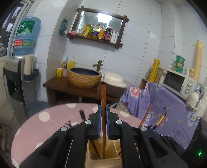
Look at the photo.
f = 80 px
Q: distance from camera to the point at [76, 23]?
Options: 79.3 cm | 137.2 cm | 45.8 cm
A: 79.3 cm
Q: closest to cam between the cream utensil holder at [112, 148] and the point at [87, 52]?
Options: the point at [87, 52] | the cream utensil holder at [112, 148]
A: the cream utensil holder at [112, 148]
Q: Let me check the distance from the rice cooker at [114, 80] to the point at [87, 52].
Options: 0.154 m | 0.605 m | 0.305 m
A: 0.605 m
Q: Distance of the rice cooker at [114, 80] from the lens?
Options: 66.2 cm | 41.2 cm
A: 66.2 cm
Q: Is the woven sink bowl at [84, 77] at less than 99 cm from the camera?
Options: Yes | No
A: Yes
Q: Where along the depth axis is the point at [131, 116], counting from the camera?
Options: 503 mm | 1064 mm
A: 503 mm
